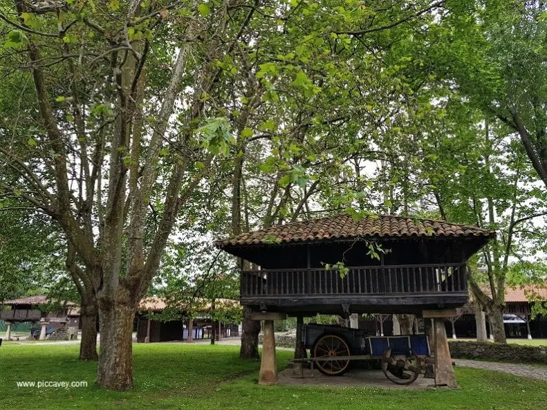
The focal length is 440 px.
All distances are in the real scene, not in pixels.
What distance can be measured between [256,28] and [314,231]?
503cm

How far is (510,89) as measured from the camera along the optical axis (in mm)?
14031

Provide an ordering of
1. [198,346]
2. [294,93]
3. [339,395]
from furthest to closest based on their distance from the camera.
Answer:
[198,346] → [339,395] → [294,93]

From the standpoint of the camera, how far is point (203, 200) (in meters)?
14.3

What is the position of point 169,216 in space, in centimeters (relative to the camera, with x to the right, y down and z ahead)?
(-219, 25, 932)

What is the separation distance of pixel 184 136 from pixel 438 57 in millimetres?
9841

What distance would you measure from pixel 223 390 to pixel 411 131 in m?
7.14

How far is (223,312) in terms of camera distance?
16.5m

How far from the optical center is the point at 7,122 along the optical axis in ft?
33.3

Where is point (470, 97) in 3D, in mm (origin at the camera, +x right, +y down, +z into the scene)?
(6446, -3506, 14406)

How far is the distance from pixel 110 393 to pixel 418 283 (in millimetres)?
7330

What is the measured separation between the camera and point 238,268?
16.9 m

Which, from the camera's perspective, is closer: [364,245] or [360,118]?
[360,118]

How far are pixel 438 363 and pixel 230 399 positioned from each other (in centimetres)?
519

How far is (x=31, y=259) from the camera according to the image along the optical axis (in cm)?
1538

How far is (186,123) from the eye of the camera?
24.5 ft

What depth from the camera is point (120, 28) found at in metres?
6.72

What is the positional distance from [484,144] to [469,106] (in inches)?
187

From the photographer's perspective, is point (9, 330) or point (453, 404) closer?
point (453, 404)

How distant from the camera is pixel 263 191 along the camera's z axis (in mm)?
17312

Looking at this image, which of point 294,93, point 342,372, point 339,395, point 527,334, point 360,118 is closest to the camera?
point 294,93

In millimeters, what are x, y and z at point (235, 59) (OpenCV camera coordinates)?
(-607, -2320, 7035)

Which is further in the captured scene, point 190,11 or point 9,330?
point 9,330
